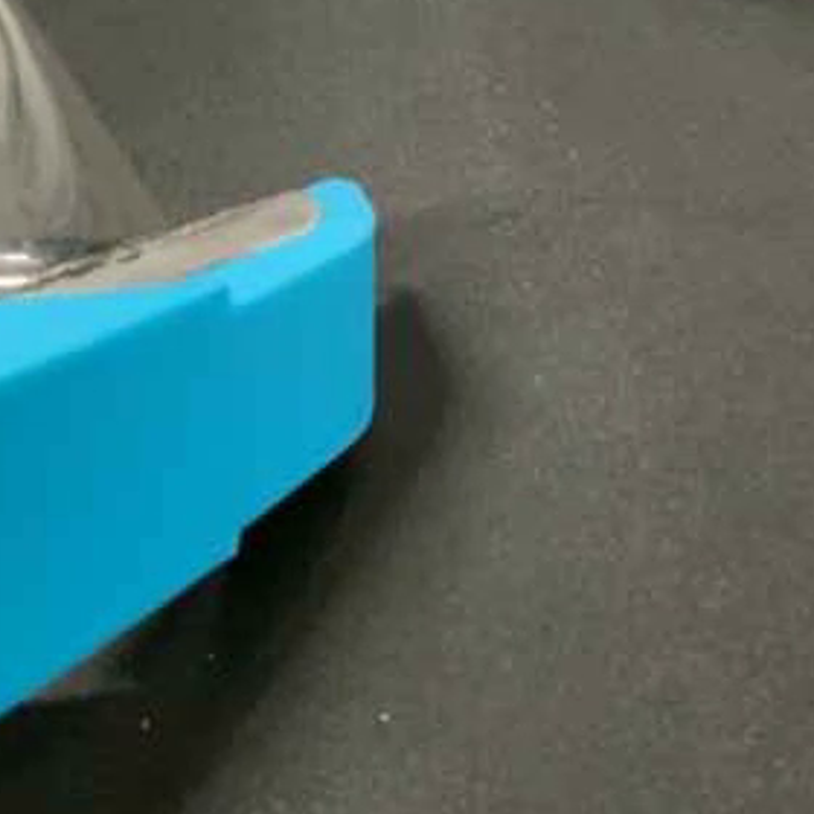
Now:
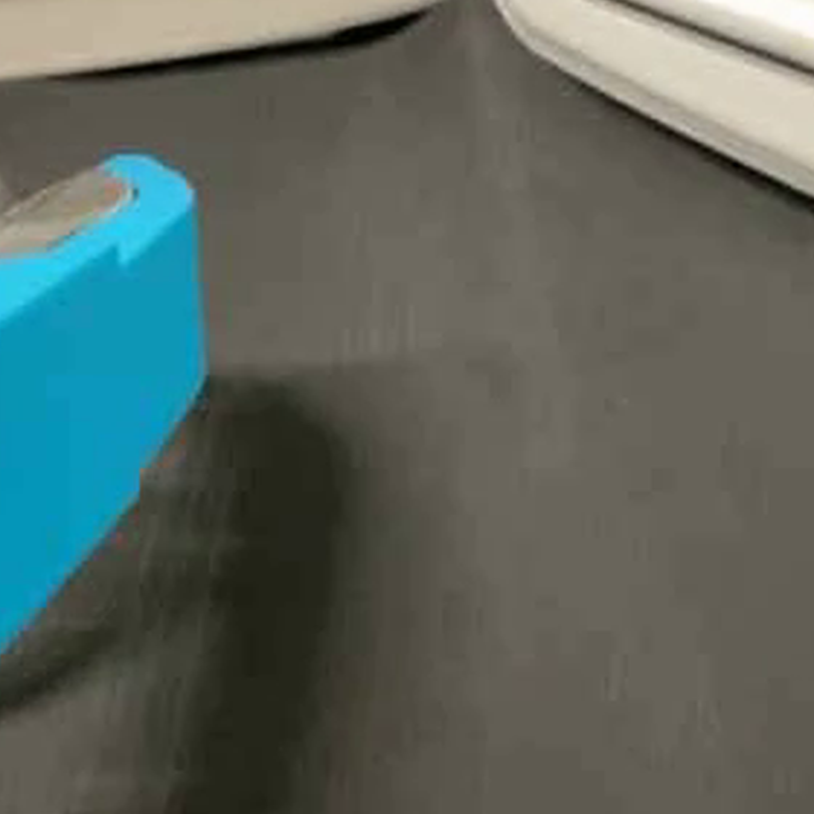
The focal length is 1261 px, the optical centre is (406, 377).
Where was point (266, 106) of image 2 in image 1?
out of view
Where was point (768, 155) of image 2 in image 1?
out of view
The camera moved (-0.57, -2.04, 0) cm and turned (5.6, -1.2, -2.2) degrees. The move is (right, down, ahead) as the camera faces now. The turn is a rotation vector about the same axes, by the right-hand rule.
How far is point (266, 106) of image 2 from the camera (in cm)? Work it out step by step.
Same point in image 1: out of view, so can't triangulate
Depth by eye ≈ 30.5 cm
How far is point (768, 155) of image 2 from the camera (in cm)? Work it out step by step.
Same point in image 1: out of view, so can't triangulate
Depth by eye ≈ 26.8 cm
